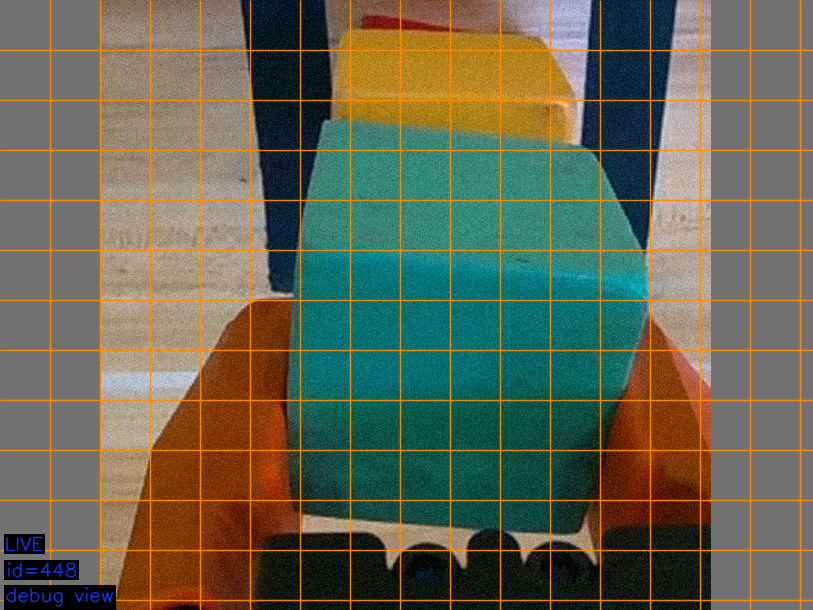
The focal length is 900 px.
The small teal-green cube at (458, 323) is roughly four centimetres across.
